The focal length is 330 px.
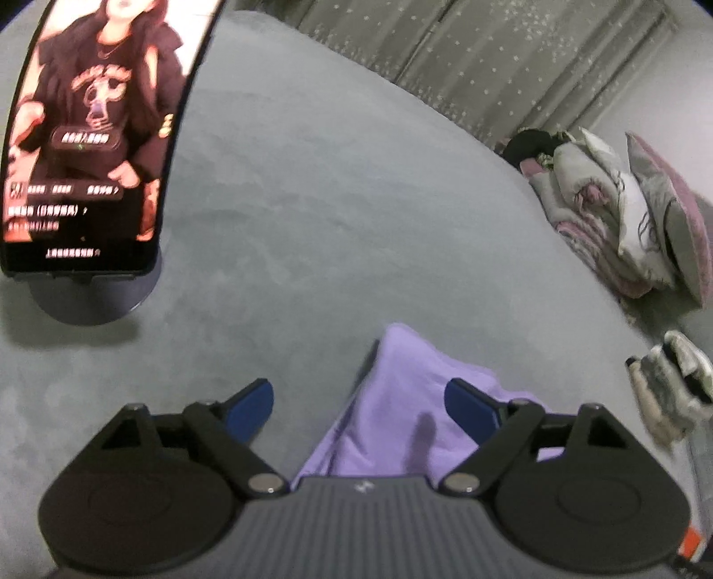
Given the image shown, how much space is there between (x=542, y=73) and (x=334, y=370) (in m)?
2.699

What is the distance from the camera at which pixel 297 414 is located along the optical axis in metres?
0.158

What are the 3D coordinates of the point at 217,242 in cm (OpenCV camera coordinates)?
(-9.5, -4.1, 19.6)

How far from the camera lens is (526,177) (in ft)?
5.234

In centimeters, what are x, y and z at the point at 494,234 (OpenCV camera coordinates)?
(21.0, -11.8, 50.2)

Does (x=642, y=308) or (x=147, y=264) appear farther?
(x=642, y=308)

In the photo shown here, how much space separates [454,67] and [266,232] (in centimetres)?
246.6

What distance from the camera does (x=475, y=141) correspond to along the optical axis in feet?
4.008

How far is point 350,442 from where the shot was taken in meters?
0.152

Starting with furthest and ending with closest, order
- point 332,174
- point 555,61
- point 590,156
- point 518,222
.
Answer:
point 555,61 > point 590,156 > point 518,222 > point 332,174

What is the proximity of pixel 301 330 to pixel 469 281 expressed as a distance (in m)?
0.216

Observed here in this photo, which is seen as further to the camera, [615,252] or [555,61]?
[555,61]

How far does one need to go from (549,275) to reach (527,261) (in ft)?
0.262

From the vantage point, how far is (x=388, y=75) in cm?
201.1

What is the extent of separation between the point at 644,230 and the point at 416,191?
3.035 feet

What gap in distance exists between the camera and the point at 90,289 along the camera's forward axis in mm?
128

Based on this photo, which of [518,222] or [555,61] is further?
[555,61]

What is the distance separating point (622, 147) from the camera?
5.378 ft

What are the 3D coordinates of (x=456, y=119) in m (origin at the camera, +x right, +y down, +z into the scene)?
(0.684, -1.408, 2.140)

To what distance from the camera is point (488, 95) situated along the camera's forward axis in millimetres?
1966

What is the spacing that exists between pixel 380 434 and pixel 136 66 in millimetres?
202

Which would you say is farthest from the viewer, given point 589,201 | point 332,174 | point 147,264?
point 589,201

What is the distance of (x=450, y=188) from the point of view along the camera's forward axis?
1.718 feet
